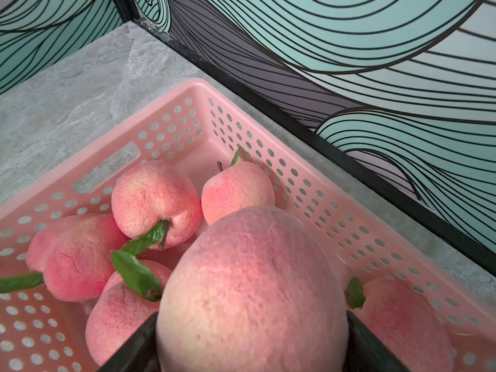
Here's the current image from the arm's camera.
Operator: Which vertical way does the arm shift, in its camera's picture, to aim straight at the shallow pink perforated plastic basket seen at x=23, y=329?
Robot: In the camera picture, the vertical way to aim at the shallow pink perforated plastic basket is down.
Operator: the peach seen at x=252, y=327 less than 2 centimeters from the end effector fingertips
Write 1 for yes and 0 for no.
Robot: 0
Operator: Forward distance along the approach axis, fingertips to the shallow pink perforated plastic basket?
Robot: For the fingertips to be even with the shallow pink perforated plastic basket, the arm must advance 4.4 centimeters.
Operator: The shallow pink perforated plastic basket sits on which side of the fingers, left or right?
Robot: For alignment with the shallow pink perforated plastic basket, the direction of travel is left.
